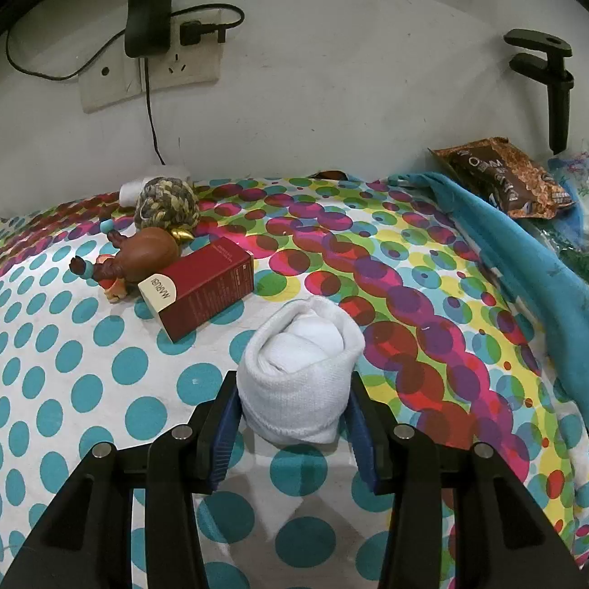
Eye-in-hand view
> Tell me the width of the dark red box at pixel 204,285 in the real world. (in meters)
0.038 meters.
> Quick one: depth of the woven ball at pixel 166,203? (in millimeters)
164 millimeters.
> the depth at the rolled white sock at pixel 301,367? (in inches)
3.5 inches.
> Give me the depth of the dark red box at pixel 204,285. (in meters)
0.137 meters.
